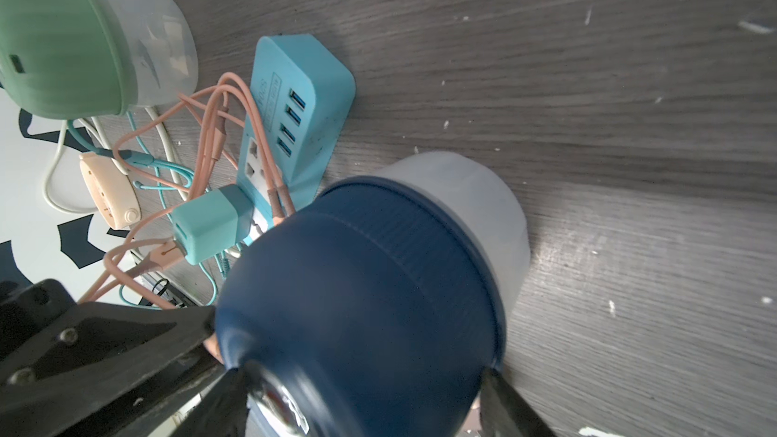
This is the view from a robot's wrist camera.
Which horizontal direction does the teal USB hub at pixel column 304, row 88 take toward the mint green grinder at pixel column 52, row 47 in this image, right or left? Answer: Left.
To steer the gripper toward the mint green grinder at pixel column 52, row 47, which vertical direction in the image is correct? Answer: Up.
